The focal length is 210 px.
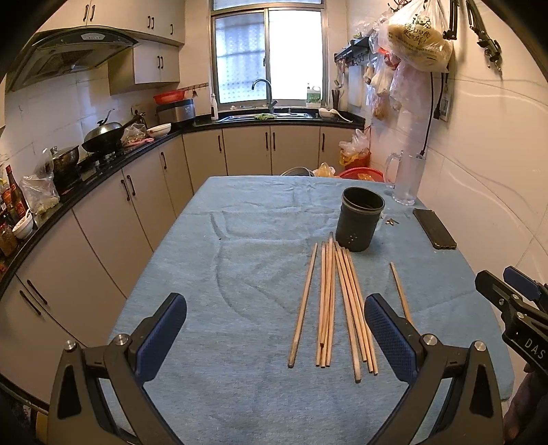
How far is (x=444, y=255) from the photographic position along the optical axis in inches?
14.12

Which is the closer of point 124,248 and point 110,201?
point 110,201

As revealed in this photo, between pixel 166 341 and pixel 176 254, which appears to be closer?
pixel 166 341

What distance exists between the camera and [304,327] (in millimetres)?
265

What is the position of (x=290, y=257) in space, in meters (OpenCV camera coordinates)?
(0.030, 0.039, 0.373)

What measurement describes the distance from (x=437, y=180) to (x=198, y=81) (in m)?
2.137

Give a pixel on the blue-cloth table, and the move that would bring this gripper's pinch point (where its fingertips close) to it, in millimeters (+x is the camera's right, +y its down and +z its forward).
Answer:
(240,240), offset (-66, -25, 281)

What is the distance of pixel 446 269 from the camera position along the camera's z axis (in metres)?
0.326

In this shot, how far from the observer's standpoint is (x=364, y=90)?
1153 millimetres

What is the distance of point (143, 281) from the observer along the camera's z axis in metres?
0.320

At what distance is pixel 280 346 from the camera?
0.243 metres

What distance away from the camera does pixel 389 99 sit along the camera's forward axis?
794 mm

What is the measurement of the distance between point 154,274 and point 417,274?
0.488m

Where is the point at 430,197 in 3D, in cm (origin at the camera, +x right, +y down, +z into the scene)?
(59.7, -14.5, 63.5)

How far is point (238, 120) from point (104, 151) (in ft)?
3.238

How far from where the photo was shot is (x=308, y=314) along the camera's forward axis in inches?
11.07

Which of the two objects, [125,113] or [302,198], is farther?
[125,113]

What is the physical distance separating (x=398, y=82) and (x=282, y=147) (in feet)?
3.420

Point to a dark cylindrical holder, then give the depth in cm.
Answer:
(360, 219), 33.6 cm
